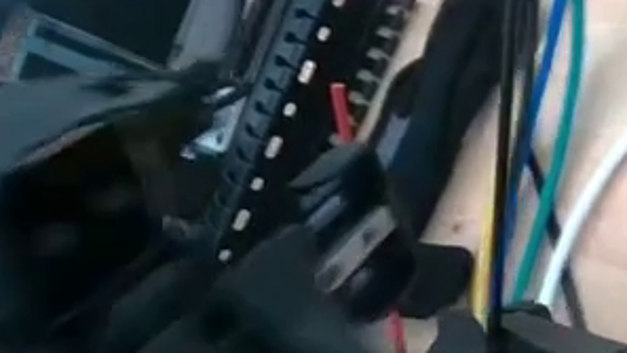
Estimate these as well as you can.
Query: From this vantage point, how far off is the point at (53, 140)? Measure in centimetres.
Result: 16.6 centimeters
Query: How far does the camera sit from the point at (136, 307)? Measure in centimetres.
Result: 17.9 centimeters
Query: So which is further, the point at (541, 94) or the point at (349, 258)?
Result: The point at (541, 94)
